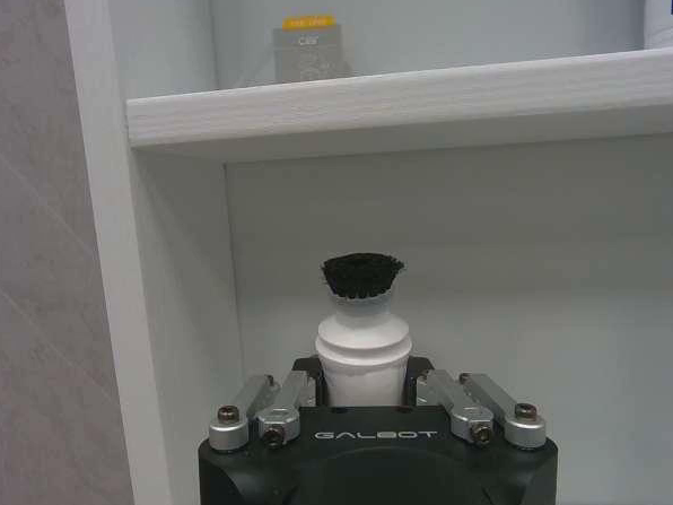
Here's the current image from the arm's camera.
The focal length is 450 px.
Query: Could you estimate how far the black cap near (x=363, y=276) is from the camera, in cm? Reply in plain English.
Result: About 18.0 centimeters.
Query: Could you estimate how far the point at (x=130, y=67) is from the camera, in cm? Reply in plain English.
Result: About 16.6 centimeters.
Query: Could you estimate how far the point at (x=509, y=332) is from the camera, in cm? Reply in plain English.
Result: About 24.4 centimeters.
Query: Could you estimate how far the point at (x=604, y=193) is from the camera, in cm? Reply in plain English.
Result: About 22.8 centimeters.
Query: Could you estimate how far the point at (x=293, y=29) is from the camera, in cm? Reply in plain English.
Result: About 20.3 centimeters.
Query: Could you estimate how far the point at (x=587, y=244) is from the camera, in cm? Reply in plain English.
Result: About 23.3 centimeters.
